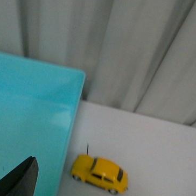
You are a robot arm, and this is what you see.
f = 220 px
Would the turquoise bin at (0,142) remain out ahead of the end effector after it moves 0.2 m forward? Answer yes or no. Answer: Yes.
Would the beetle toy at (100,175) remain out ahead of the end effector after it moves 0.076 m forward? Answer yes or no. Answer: Yes.
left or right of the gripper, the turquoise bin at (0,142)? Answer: Left.
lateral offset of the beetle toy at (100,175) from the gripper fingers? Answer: Left 0.4 in.
